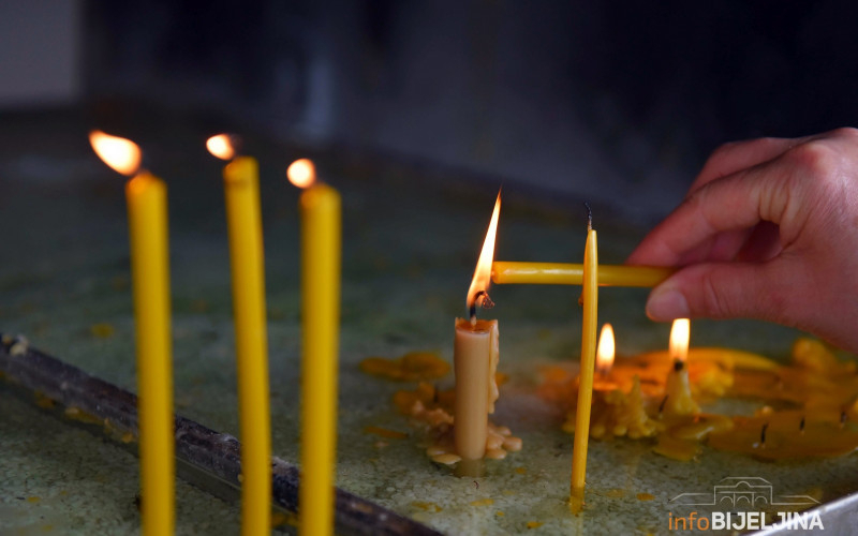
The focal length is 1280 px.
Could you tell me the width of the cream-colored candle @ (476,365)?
0.7 inches

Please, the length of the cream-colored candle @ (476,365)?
4.6 inches

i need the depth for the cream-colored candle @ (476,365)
20.8 inches

